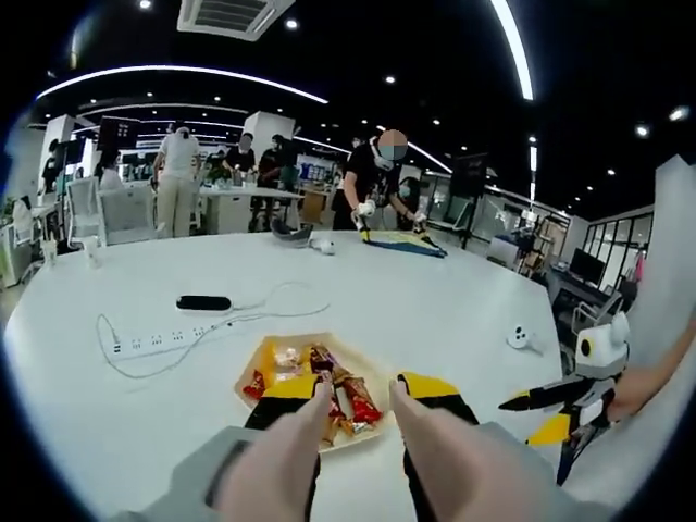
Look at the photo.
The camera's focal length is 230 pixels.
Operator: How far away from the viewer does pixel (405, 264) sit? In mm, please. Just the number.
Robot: 930
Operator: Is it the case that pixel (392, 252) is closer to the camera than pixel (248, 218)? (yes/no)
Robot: Yes
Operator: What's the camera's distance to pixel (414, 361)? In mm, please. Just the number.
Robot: 381
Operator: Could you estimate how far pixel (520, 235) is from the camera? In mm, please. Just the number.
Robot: 4259
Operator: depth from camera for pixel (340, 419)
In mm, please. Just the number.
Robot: 230
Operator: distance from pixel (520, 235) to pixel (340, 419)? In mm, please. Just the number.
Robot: 5613
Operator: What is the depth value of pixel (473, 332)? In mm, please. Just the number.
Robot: 513
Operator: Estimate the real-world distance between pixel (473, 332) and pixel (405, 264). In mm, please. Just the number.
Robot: 463
